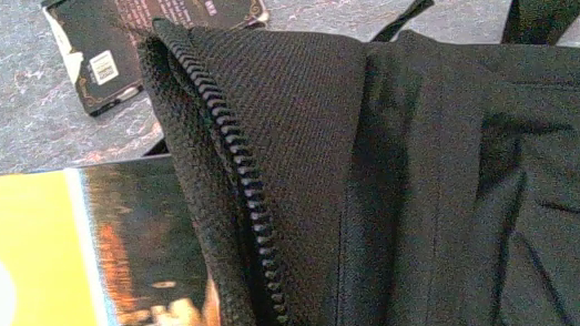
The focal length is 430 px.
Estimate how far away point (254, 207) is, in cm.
6.9
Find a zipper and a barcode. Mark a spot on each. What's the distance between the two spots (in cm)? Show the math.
Zipper: pixel (273, 314), depth ≈ 7.1 cm
Barcode: pixel (102, 64), depth ≈ 43.9 cm
Offset in the image plane ≈ 25.8 cm
Depth offset = 43.9 - 7.1 = 36.8 cm
Straight-line distance = √(offset in the image plane² + depth offset²) = √(25.8² + 36.8²) = 44.9 cm
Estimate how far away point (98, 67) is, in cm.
43.9
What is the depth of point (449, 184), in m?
0.257
